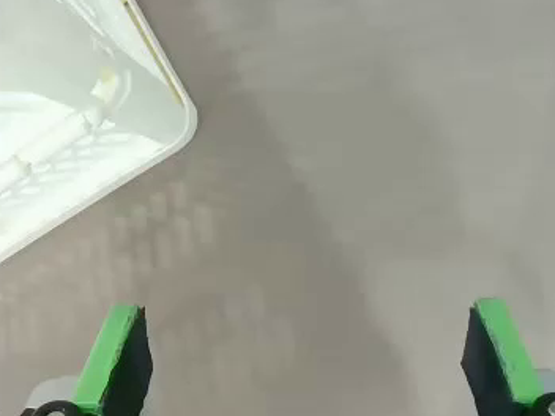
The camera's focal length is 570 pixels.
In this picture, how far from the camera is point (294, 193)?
25.6cm

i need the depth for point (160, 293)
26.4cm

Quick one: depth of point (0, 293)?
27.7cm

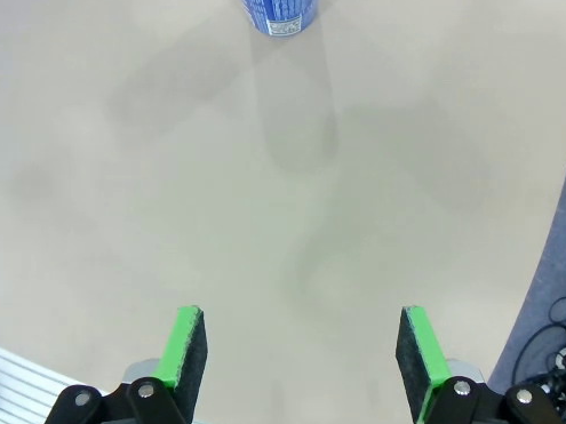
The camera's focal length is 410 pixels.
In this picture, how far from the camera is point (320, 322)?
33.4cm

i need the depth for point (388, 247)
32.1cm

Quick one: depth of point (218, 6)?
28.7cm

